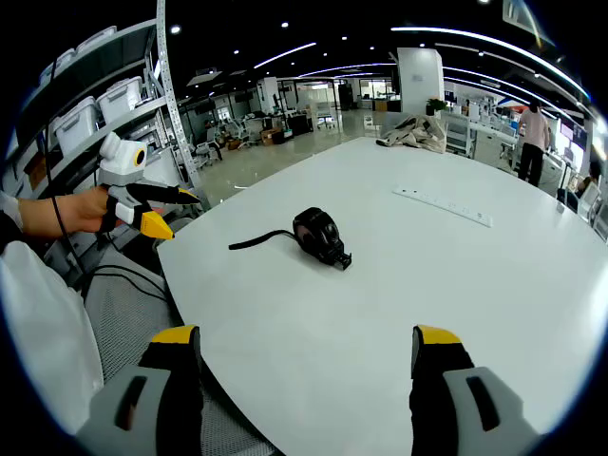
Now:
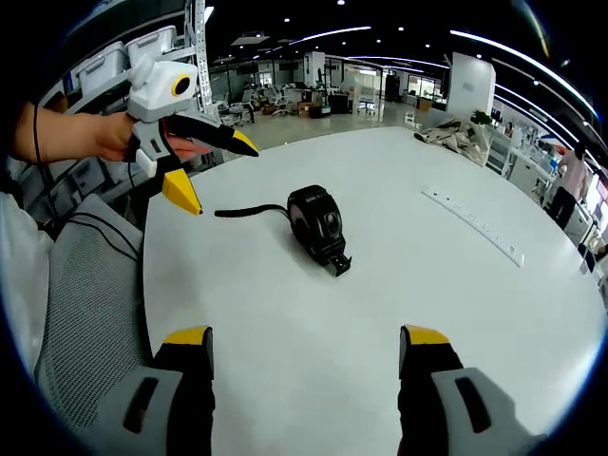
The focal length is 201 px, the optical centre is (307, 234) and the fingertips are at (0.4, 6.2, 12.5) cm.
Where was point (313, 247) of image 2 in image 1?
[321, 253]
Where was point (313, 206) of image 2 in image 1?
[316, 222]
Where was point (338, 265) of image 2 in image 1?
[343, 261]
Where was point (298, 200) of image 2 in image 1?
[303, 221]
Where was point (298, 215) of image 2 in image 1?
[305, 231]
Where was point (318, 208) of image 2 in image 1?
[320, 223]
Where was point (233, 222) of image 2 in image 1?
[247, 251]
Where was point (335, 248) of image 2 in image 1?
[338, 249]
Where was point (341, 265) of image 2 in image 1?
[345, 261]
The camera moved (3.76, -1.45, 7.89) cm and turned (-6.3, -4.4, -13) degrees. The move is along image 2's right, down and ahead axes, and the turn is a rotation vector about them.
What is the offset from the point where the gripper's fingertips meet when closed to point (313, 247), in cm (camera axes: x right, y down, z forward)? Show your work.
In image 1: (321, 253)
Lens distortion: small
Without the rotation = (321, 253) rotated by (6.3, 4.4, 13) degrees = (334, 235)
Parallax in x = 334 - 313 = 21 px
Pixels from centre = 334 - 307 = 27 px
Depth = (focal length * move right - pixels from centre * move ahead) / parallax = (201 * 3.76 - 27 * 7.89) / 21 = (755.76 - 213.03) / 21 = 542.73 / 21 = 25.8 cm
Right of the camera = (x - centre x) * depth / focal length = (313 - 307) * 25.8 / 201 = 0.8 cm
Down from the camera = (y - centre y) * depth / focal length = (247 - 234) * 25.8 / 201 = 1.7 cm
Offset = (right, down, depth) - fingertips = (0.8, 1.7, 25.8) - (0.4, 6.2, 12.5) = (0.4, -4.5, 13.3) cm
Between the fingers? no
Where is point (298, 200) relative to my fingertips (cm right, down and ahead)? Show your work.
In image 1: (303, 221)
Lens distortion: small
Without the rotation = (303, 221) rotated by (6.3, 4.4, 13) degrees = (324, 200)
Parallax in x = 324 - 298 = 26 px
Pixels from centre = 324 - 307 = 17 px
Depth = (focal length * move right - pixels from centre * move ahead) / parallax = (201 * 3.76 - 17 * 7.89) / 26 = (755.76 - 134.13) / 26 = 621.63 / 26 = 23.9 cm
Right of the camera = (x - centre x) * depth / focal length = (298 - 307) * 23.9 / 201 = -1.1 cm
Down from the camera = (y - centre y) * depth / focal length = (200 - 234) * 23.9 / 201 = -4.0 cm
Offset = (right, down, depth) - fingertips = (-1.1, -4.0, 23.9) - (0.4, 6.2, 12.5) = (-1.5, -10.2, 11.4) cm
Between the fingers? no
